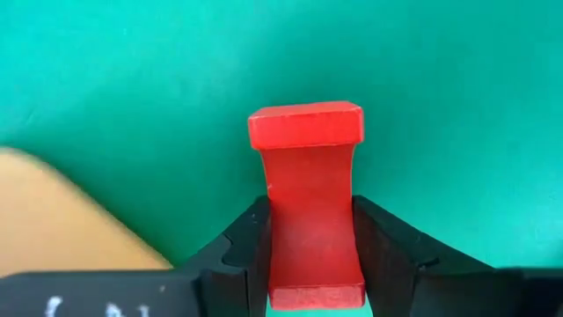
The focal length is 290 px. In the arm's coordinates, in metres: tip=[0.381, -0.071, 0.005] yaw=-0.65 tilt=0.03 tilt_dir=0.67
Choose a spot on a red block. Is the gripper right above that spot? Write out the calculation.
Red block: pixel (306, 202)
Going straight down, the gripper lands at: (310, 211)
Gap right in the image ≈ -0.002 m
Gap up in the image ≈ 0.008 m
Image right, in the arm's axes = (cos(yaw), sin(yaw)) = (cos(-0.65), sin(-0.65)) = (0.796, -0.605)
Image up, in the arm's axes = (-sin(yaw), cos(yaw)) = (0.605, 0.796)
Move = gap right · image right + gap up · image up = -0.002 · (0.796, -0.605) + 0.008 · (0.605, 0.796) = (0.003, 0.008) m
Target = tip + move = (0.381, -0.071) + (0.003, 0.008) = (0.384, -0.063) m
Length of the move = √(0.003² + 0.008²) = 0.009 m
Lined up (within 0.02 m)? 0.009 < 0.02, so yes
